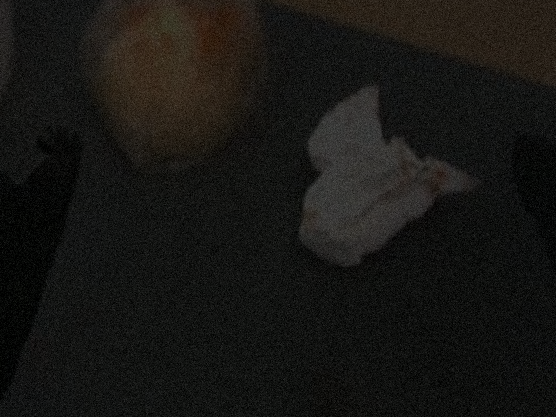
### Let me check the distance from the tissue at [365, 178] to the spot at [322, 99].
4 inches

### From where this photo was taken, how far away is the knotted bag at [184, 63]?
10 inches

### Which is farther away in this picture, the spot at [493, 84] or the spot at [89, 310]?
The spot at [493, 84]

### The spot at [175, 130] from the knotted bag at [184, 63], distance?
1 inch

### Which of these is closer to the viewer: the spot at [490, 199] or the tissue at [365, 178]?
The tissue at [365, 178]

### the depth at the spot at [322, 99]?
13 inches

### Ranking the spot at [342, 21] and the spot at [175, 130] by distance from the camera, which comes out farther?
The spot at [342, 21]

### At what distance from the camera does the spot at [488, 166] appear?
12 inches

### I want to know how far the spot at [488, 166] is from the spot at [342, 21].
6 inches

